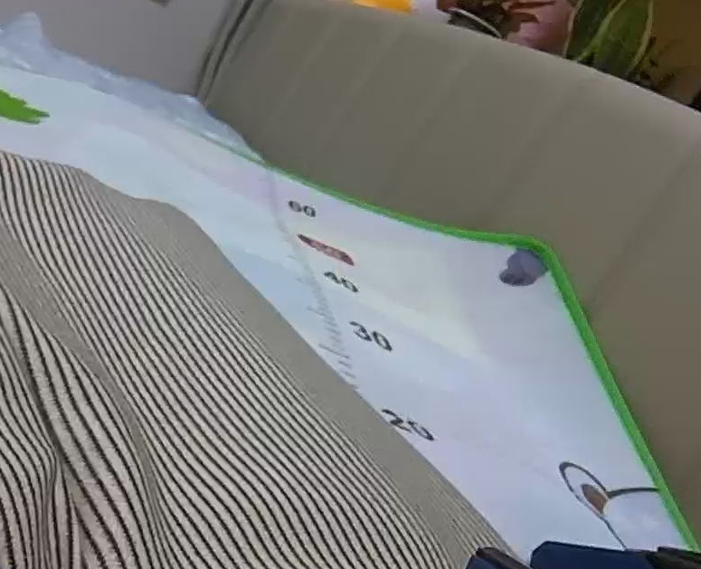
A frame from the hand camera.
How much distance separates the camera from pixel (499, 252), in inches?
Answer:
26.9in
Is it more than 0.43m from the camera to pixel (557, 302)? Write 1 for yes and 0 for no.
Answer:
1
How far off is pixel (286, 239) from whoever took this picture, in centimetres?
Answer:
58.1cm
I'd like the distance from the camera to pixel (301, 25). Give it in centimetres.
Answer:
125.3cm
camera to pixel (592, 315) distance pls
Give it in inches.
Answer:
23.5in
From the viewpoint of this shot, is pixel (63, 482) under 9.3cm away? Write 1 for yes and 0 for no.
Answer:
0
